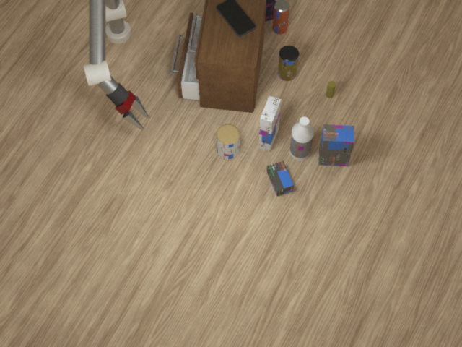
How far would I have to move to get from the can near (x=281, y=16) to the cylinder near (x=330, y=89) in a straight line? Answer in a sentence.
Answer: The distance separating the can near (x=281, y=16) and the cylinder near (x=330, y=89) is roughly 31 cm.
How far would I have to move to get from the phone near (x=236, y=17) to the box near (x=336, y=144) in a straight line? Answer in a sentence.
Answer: The distance separating the phone near (x=236, y=17) and the box near (x=336, y=144) is roughly 51 cm.
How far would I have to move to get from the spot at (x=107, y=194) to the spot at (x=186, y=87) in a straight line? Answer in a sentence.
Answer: The distance separating the spot at (x=107, y=194) and the spot at (x=186, y=87) is roughly 44 cm.
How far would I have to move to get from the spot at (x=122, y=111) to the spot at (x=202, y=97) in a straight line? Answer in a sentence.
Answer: The distance separating the spot at (x=122, y=111) and the spot at (x=202, y=97) is roughly 29 cm.
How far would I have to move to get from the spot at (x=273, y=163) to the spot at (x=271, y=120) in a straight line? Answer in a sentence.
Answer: The distance separating the spot at (x=273, y=163) and the spot at (x=271, y=120) is roughly 20 cm.
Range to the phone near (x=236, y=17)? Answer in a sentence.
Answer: The distance from the camera to the phone near (x=236, y=17) is 268 cm.
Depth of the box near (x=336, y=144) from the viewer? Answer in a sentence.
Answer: The distance between the lens and the box near (x=336, y=144) is 262 cm.
